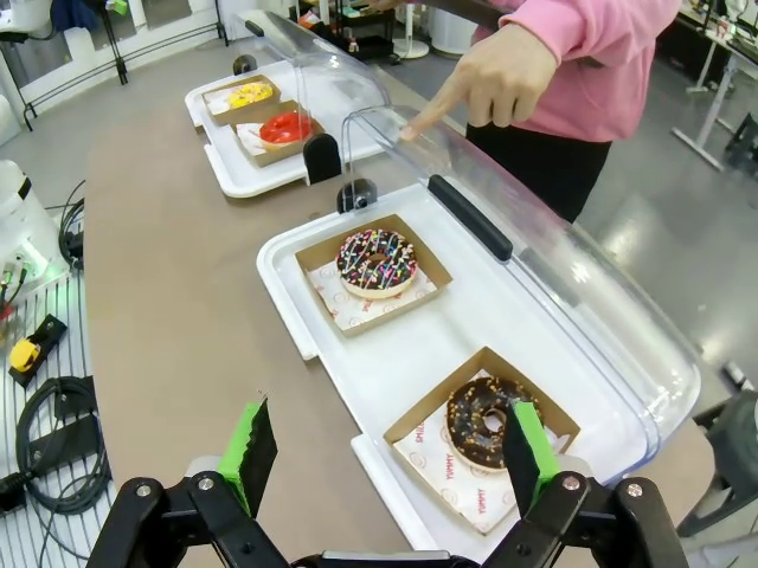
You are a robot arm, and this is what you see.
Tell me the width of the sprinkled donut at 377,265 in the real world.
around 88 millimetres
Not the pixel distance, the real one: how far is the chocolate donut at 482,397 from the sprinkled donut at 377,265?
around 187 millimetres
distance from camera to the sprinkled donut at 377,265?
around 482 millimetres
the depth at the chocolate donut at 482,397?
around 392 millimetres
